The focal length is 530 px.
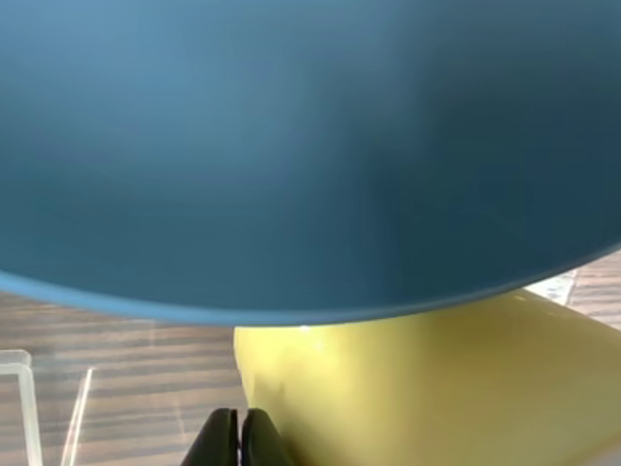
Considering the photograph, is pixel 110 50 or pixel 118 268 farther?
pixel 110 50

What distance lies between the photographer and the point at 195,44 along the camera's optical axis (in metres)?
0.09

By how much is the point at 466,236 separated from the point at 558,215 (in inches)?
0.55

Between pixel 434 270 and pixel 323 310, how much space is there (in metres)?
0.02

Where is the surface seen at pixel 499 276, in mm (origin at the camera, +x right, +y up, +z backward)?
(25, -6, -73)

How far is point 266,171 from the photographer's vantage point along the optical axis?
0.08m

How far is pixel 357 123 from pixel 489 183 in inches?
0.91

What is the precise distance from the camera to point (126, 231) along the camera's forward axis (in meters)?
0.06

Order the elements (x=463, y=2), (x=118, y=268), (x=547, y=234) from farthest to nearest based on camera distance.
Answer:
(x=463, y=2) > (x=547, y=234) > (x=118, y=268)

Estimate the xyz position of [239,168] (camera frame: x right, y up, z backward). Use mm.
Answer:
(-11, 10, -79)

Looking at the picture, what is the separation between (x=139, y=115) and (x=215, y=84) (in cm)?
1.5

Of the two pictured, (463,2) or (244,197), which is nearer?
(244,197)

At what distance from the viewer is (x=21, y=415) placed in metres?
0.14

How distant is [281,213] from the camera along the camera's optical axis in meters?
0.07

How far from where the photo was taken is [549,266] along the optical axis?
0.07 m

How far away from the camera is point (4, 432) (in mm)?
145

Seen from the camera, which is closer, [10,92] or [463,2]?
[10,92]

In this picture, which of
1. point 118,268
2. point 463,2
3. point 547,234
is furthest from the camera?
point 463,2

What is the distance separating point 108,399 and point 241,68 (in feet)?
0.37

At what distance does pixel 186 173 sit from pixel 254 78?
0.03 m

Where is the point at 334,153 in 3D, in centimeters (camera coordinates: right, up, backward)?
(0.4, 1.3, -8.6)

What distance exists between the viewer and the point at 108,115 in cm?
7.7

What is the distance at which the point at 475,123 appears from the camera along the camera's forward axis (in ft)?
0.30
